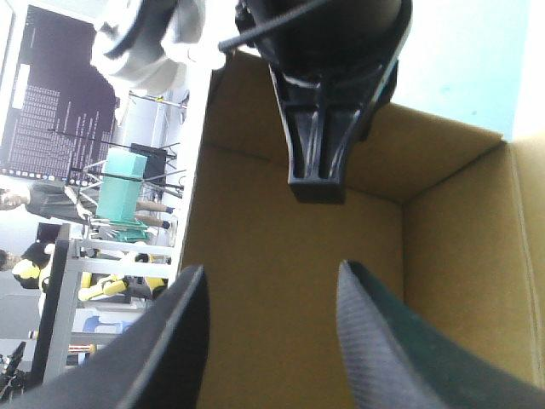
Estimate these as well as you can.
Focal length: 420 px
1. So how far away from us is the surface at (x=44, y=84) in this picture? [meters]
approx. 4.54m
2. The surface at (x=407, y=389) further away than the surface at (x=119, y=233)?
no
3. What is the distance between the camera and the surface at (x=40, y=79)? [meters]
approx. 4.52m
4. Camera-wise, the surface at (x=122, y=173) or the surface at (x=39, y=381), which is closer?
the surface at (x=39, y=381)
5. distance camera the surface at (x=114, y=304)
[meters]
approx. 3.58m
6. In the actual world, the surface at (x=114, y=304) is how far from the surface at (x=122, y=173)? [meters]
approx. 1.11m
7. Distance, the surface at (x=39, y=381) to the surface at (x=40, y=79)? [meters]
approx. 3.87m
